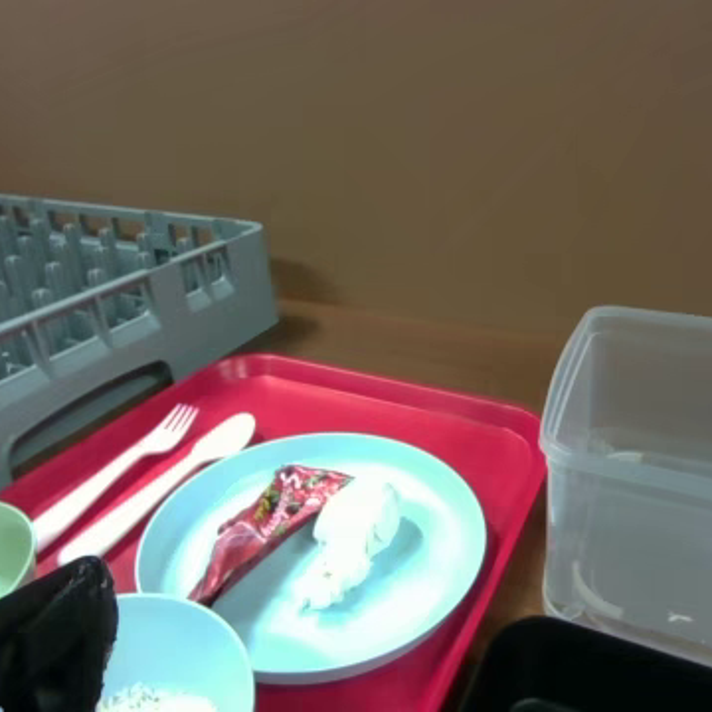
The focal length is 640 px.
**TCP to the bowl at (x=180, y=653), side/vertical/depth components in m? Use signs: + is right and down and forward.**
(-0.10, 0.16, 0.12)

